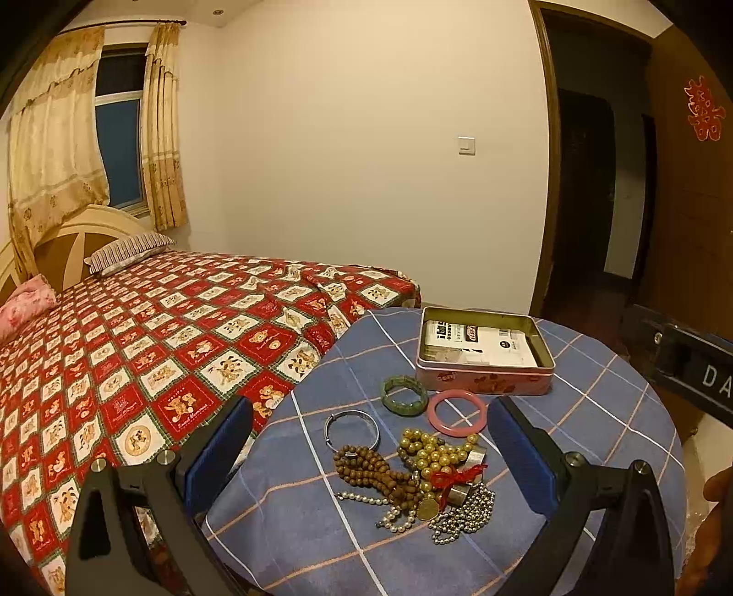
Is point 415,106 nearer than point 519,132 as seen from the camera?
No

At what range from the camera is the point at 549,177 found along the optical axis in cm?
106.9

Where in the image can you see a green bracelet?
(404, 395)

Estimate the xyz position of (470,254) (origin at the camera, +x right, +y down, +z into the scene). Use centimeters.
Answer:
(55.3, -33.7, 144.7)

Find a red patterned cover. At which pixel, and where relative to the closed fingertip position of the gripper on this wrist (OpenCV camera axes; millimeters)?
(137, 358), offset (-464, 50, 288)

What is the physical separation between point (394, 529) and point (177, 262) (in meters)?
1.35

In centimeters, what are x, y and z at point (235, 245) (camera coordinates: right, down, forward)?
(-114.9, -60.2, 218.3)

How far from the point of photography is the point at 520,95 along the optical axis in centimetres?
92.3

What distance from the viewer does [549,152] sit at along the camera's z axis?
1005 millimetres

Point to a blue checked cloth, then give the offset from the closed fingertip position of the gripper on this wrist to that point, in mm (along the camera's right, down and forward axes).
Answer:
(595, 412), offset (316, 100, 151)

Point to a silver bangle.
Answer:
(351, 428)

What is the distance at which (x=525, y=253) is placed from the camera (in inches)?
51.47

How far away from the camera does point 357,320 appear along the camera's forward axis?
55.3 centimetres

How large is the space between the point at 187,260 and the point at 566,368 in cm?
142.9

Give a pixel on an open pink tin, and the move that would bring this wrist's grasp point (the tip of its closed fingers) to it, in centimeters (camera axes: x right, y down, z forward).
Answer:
(485,350), offset (18.9, 2.2, 29.9)

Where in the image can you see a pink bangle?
(456, 411)

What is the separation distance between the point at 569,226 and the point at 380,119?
220.1 cm

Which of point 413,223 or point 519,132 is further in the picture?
point 413,223

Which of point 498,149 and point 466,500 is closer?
point 466,500

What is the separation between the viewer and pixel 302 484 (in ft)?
0.77

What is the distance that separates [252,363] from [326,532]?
295mm

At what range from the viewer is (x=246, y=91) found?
4.891 feet

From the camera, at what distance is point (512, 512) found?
19.6cm
